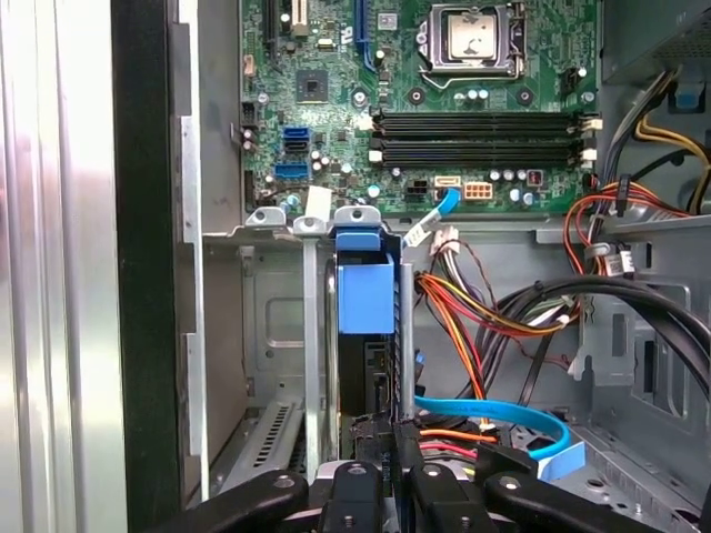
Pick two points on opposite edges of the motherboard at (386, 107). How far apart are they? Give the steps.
True size ≈ 25.0 cm
Opposite edges: (241, 107), (596, 107)
Size in pixels = 596 - 241 = 355 px
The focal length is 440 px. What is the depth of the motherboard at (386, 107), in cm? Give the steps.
Distance from the camera = focal length × true size / size in pixels = 440 × 25.0 / 355 = 31.0 cm
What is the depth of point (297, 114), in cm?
30.9
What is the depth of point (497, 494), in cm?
10.2
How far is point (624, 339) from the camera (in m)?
0.270
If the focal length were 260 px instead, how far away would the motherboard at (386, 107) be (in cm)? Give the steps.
Distance from the camera = focal length × true size / size in pixels = 260 × 25.0 / 355 = 18.3 cm
